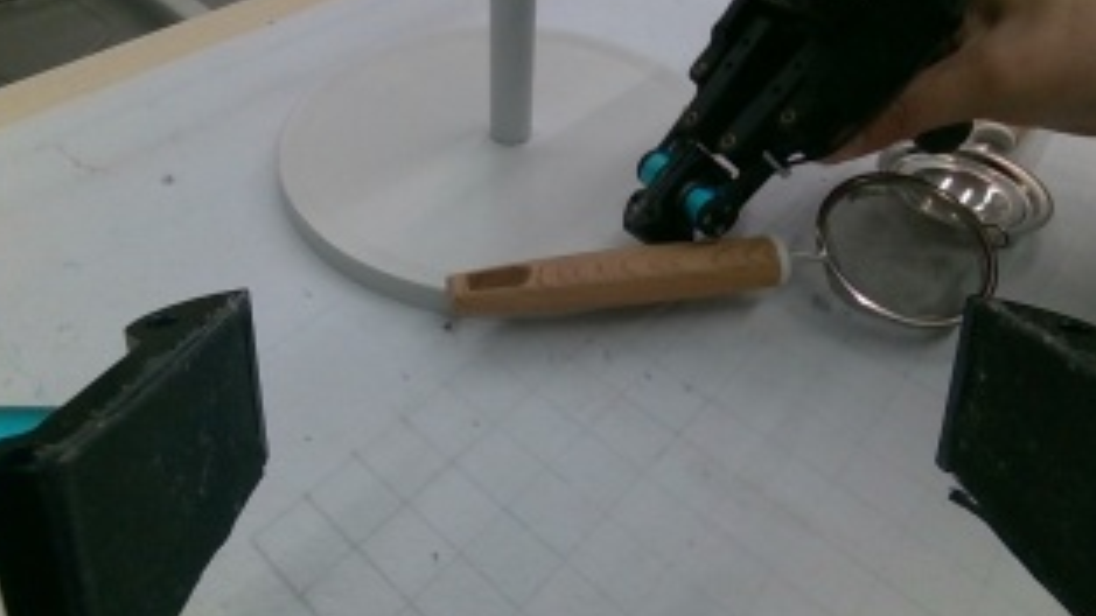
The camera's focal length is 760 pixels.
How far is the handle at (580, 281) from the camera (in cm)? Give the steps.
Actual size ≈ 12.2 cm
Edges: (449, 297), (786, 258)
Size in the image = √((786 − 449)² + (297 − 258)²) = 339 px
Depth = focal length × actual size ÷ size in the image = 760 × 12.2 ÷ 339 = 27.4 cm
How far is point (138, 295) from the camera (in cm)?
28.8
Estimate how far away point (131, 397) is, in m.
0.065
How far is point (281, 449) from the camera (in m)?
0.244
